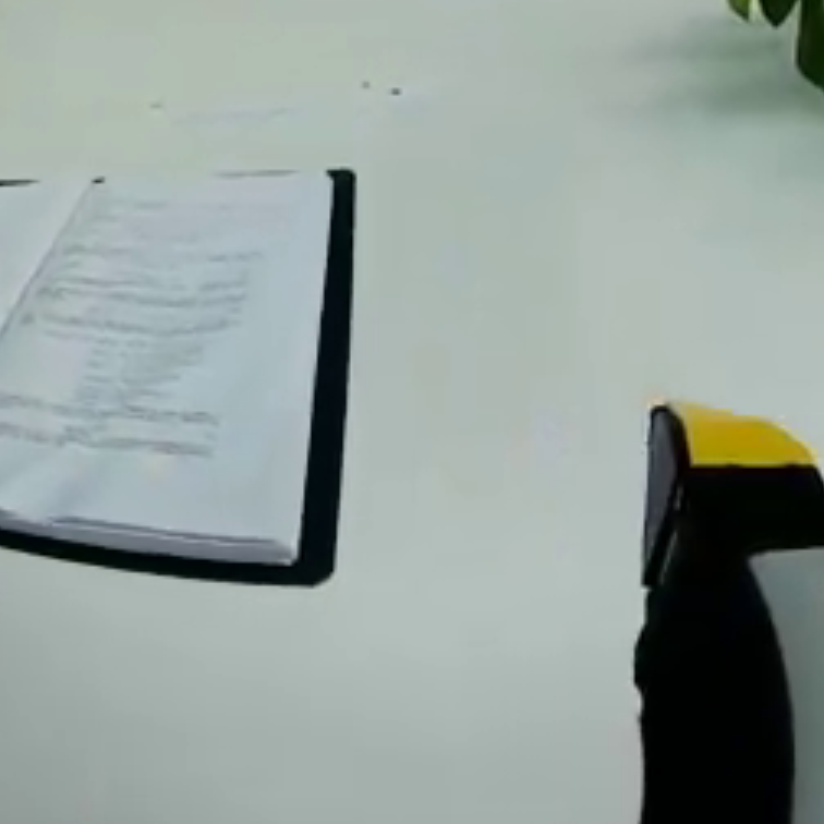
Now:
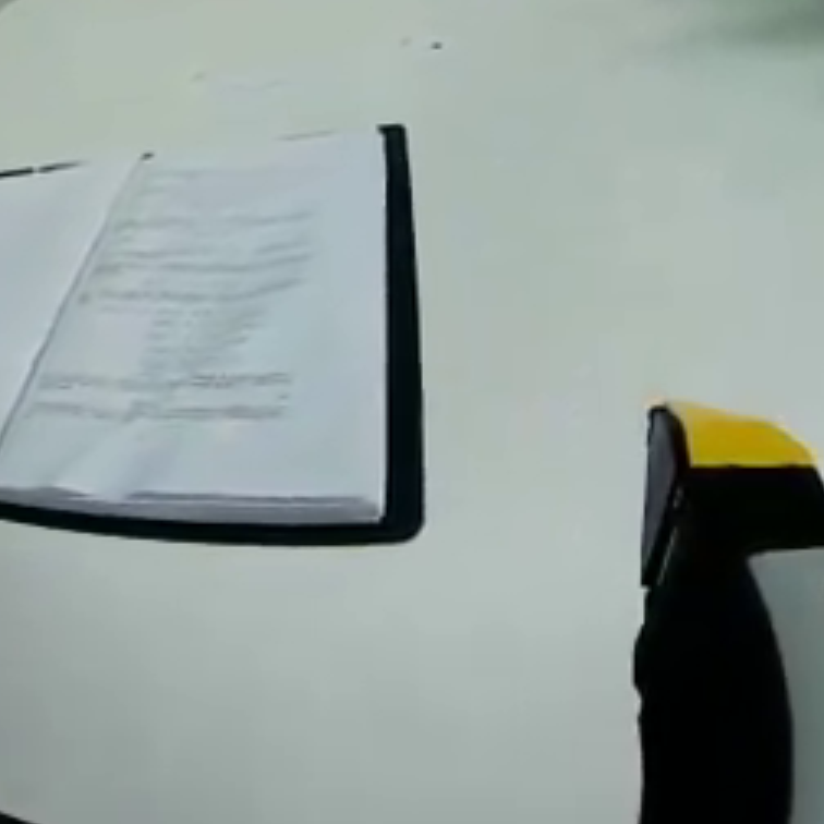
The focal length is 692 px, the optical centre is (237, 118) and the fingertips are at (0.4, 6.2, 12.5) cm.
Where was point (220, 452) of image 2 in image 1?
[146, 484]
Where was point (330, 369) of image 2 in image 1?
[258, 412]
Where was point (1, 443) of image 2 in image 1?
out of view
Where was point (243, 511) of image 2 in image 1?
[164, 544]
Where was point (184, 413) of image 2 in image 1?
[114, 443]
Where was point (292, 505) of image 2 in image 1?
[212, 542]
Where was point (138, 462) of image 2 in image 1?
[67, 487]
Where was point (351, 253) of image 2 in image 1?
[289, 297]
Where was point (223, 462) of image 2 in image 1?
[148, 494]
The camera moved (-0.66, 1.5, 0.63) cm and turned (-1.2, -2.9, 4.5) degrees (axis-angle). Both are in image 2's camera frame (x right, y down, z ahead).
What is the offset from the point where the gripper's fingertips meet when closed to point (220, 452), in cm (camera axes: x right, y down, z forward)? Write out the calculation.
Same point in image 1: (146, 484)
Lens distortion: too large to triangulate
Depth by eye ≈ 26.9 cm
Right of the camera ≈ -0.7 cm
Down from the camera ≈ 14.2 cm
Offset = (right, down, depth) - fingertips = (-0.7, 14.2, 26.9) - (0.4, 6.2, 12.5) = (-1.1, 8.0, 14.4) cm
If I closed now, would that point be between the fingertips? no
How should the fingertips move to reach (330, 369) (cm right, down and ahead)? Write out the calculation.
Same point in image 1: (258, 412)
Lens distortion: too large to triangulate
Depth by eye ≈ 29.9 cm
Right of the camera ≈ 4.3 cm
Down from the camera ≈ 11.5 cm
Offset = (right, down, depth) - fingertips = (4.3, 11.5, 29.9) - (0.4, 6.2, 12.5) = (3.9, 5.3, 17.4) cm
If I closed now, would that point be between the fingertips? no
